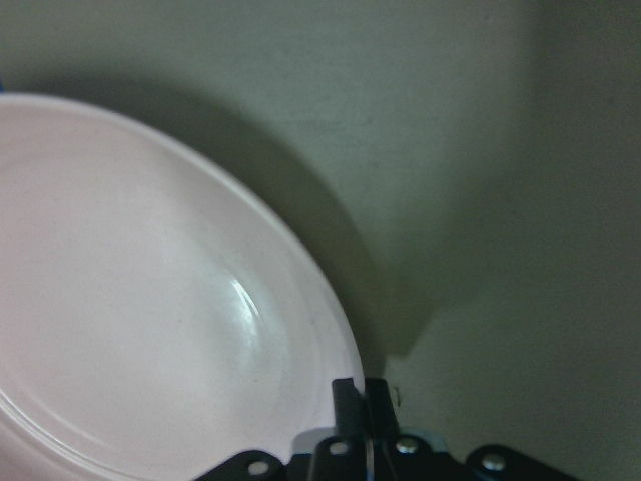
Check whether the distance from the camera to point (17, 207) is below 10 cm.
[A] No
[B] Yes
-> A
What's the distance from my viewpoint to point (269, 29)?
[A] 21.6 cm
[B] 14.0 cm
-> B
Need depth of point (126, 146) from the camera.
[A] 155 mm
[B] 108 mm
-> A
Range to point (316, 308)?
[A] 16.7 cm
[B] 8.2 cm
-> A
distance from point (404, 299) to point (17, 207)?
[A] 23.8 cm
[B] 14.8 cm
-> B
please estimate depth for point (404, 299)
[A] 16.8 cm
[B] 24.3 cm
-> A
